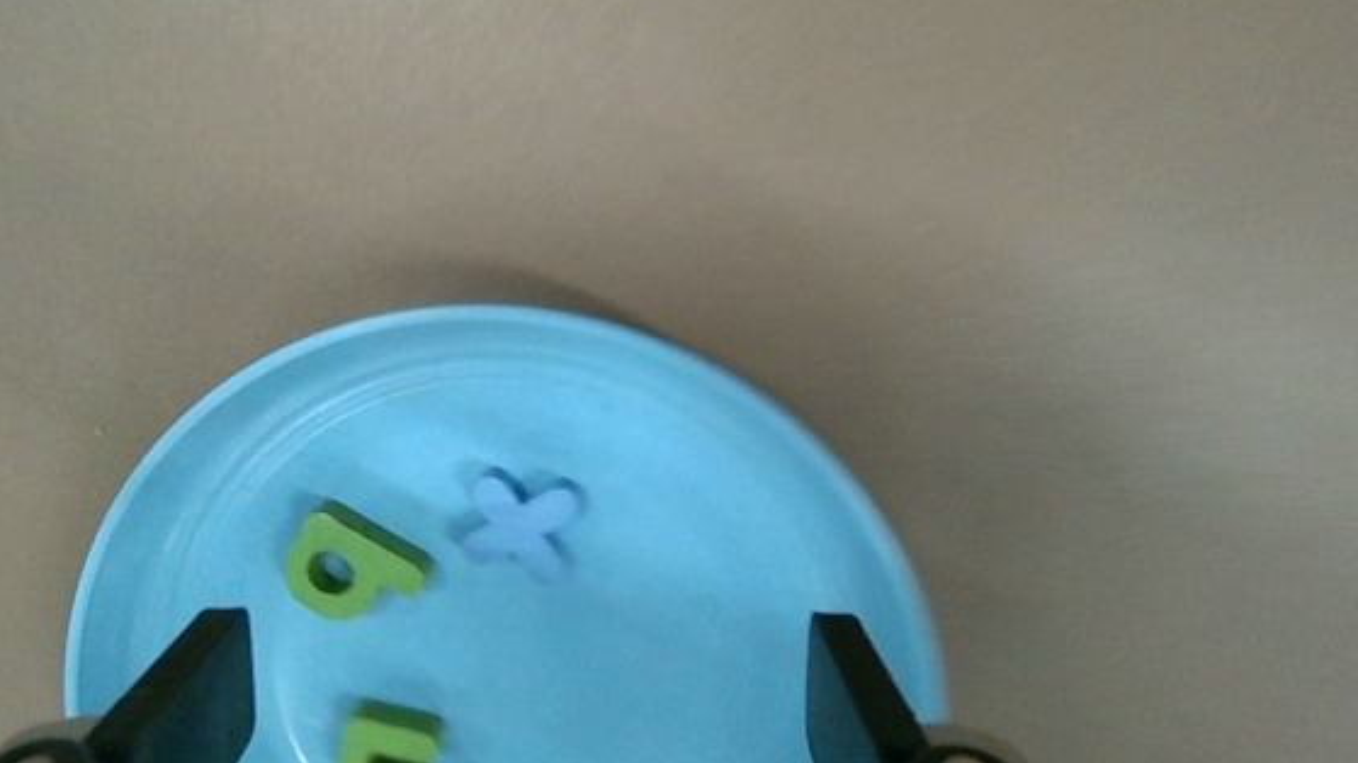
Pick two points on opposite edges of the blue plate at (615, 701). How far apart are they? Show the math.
Real size ≈ 18.6 cm
Opposite edges: (78, 594), (919, 594)
Apparent size = 919 − 78 = 841 px
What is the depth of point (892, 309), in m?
0.219
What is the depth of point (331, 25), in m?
0.214
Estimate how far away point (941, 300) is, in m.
0.218
